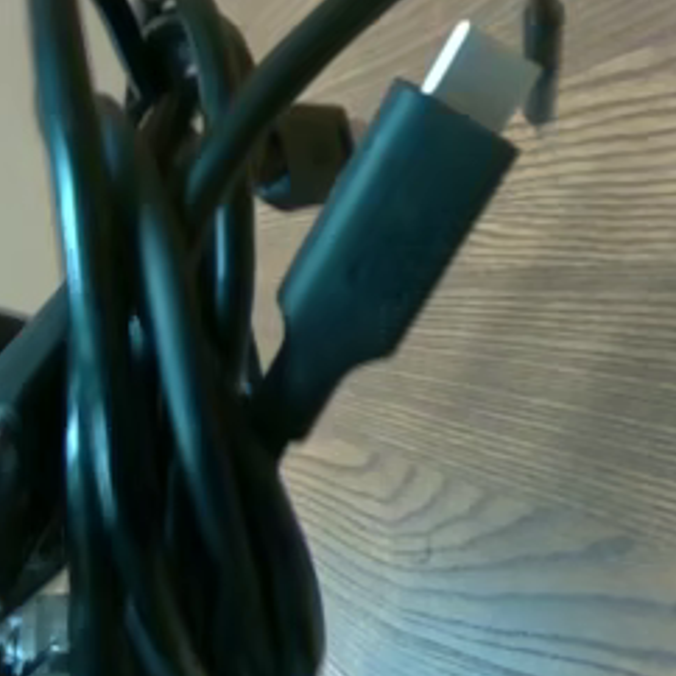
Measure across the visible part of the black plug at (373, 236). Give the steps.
Physical size ≈ 1.1 cm
Edge pixels: (325, 208), (440, 277)
Size in pixels = √((440 - 325)² + (277 - 208)²) = 134 px
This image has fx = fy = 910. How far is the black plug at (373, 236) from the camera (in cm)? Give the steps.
Distance = focal length × physical size / size in pixels = 910 × 1.1 / 134 = 7.5 cm
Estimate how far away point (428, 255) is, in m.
0.074
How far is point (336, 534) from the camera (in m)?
0.497
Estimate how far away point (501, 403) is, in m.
0.369
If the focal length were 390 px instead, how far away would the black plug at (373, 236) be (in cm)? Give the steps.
Distance = focal length × physical size / size in pixels = 390 × 1.1 / 134 = 3.2 cm
